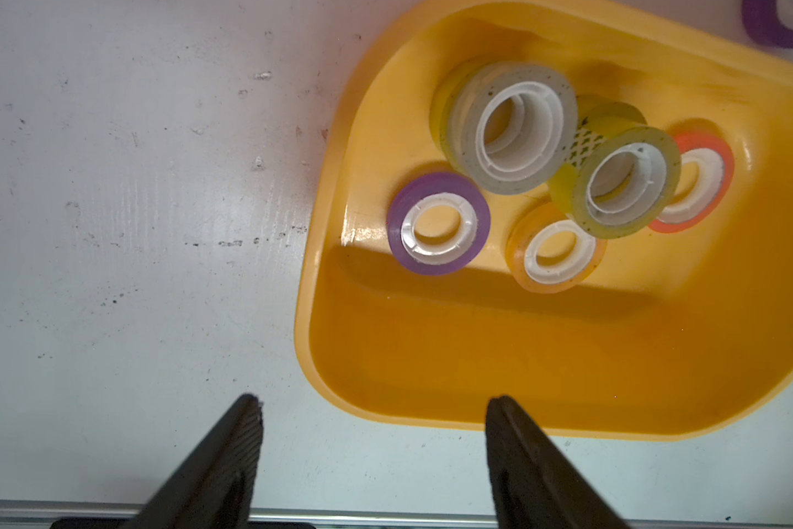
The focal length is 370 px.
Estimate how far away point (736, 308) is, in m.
0.20
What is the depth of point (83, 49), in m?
0.15
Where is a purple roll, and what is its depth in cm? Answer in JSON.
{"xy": [442, 189], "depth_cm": 18.0}
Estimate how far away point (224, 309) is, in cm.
21.0
